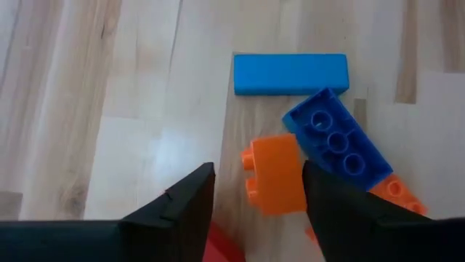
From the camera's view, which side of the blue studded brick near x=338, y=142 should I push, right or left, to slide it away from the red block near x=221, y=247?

left

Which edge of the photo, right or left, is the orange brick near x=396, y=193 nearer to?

right

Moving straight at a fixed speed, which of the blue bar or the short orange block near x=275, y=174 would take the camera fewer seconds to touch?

the short orange block

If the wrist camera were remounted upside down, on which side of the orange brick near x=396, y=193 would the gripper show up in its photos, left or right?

right

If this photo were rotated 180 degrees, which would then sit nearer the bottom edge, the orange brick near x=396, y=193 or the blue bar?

the blue bar

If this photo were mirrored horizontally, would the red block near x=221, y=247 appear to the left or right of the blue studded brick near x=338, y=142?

right

